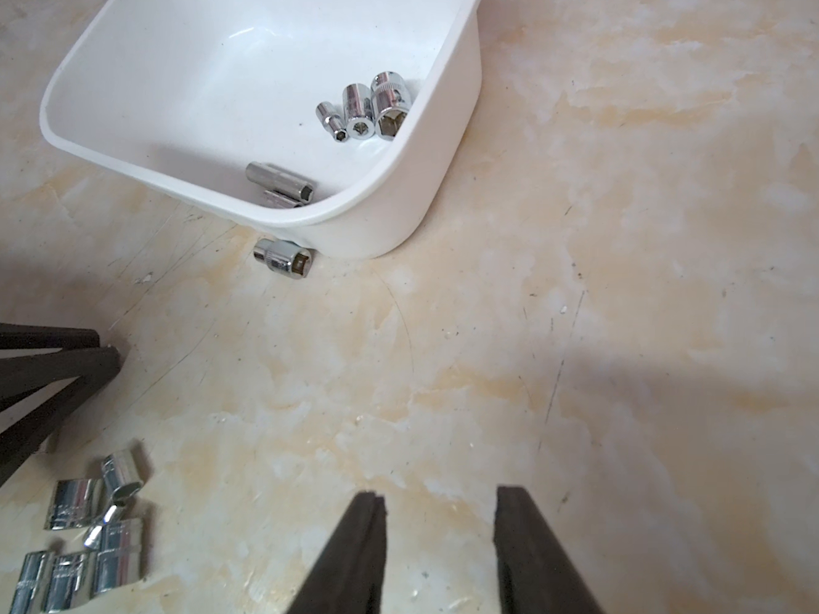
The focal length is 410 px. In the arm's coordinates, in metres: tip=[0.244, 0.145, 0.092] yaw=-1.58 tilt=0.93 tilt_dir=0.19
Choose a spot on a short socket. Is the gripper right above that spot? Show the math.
Short socket: at (358, 103)
Going straight down, the gripper lands at: (486, 513)
Offset right in the picture ≈ -0.063 m
Offset up in the picture ≈ 0.200 m
Picture right, in the arm's axes = (cos(yaw), sin(yaw)) = (cos(-1.58), sin(-1.58)) = (-0.009, -1.000)
Picture up, in the arm's axes = (-sin(yaw), cos(yaw)) = (1.000, -0.009)
Move = offset right × picture right + offset up × picture up = -0.063 × (-0.009, -1.000) + 0.200 × (1.000, -0.009) = (0.201, 0.061) m
New position = tip + move = (0.244, 0.145) + (0.201, 0.061) = (0.445, 0.206) m
Length of the move = √(0.201² + 0.061²) = 0.210 m
Lined up (within 0.02 m)? 0.210 ≥ 0.02, so no
